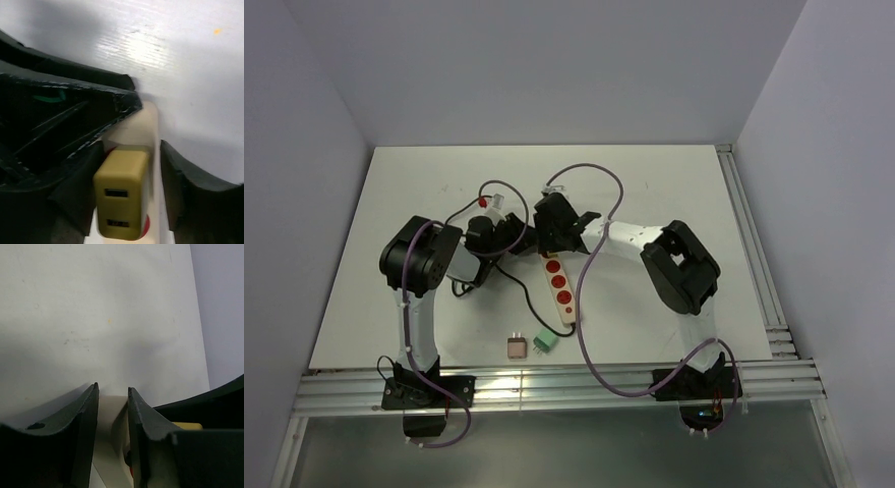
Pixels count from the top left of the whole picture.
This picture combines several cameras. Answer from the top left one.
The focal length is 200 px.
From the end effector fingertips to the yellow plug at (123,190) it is 4.2 cm.
